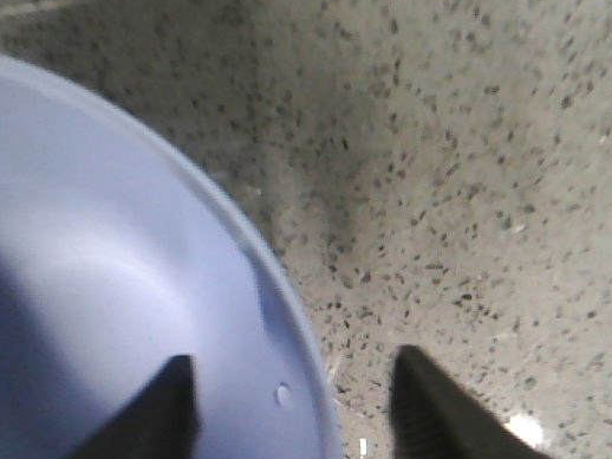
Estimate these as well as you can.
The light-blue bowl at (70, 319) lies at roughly 16.4cm from the camera.
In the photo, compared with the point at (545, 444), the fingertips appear higher.
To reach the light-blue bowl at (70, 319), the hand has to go left.
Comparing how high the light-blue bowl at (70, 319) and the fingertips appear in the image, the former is higher.
